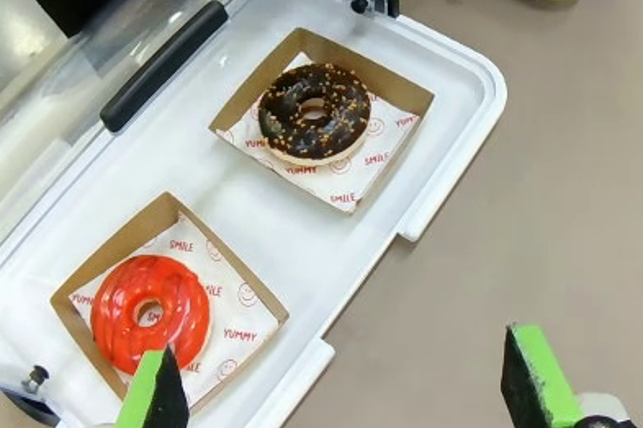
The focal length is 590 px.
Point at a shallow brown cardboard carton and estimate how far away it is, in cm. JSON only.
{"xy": [162, 211], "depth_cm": 45.5}
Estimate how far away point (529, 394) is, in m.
0.120
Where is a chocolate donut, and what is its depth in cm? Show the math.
Position in the image: (301, 138)
Opposite edges: (259, 114), (368, 114)
Span in pixels = 368 − 259 = 109 px
Real span ≈ 9.0 cm
Distance = focal length × real span / span in pixels = 590 × 9.0 / 109 = 48.7 cm
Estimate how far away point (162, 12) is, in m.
0.344
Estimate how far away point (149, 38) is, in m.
0.334
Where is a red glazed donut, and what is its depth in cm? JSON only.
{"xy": [144, 280], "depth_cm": 42.2}
